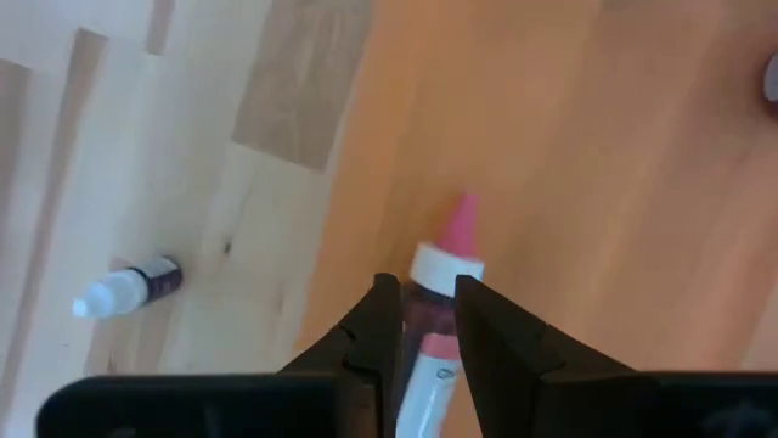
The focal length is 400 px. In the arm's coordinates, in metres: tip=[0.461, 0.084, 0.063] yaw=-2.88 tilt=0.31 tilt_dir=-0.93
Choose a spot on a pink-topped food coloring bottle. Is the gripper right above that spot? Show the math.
Pink-topped food coloring bottle: pixel (444, 260)
Spot straight below the gripper: (430, 263)
Gap right in the image: about 0.005 m
Gap up in the image: about 0.001 m
Image right, in the arm's axes = (cos(yaw), sin(yaw)) = (cos(-2.88), sin(-2.88)) = (-0.966, -0.259)
Image up, in the arm's axes = (-sin(yaw), cos(yaw)) = (0.259, -0.966)
Move = gap right * image right + gap up * image up = 0.005 * (-0.966, -0.259) + 0.001 * (0.259, -0.966) = (-0.005, -0.002) m
New position = tip + move = (0.461, 0.084) + (-0.005, -0.002) = (0.456, 0.082) m
Length of the move = sqrt((-0.005)^2 + (-0.002)^2) = 0.005 m
Lined up (within 0.02 m)? 0.005 < 0.02, so yes
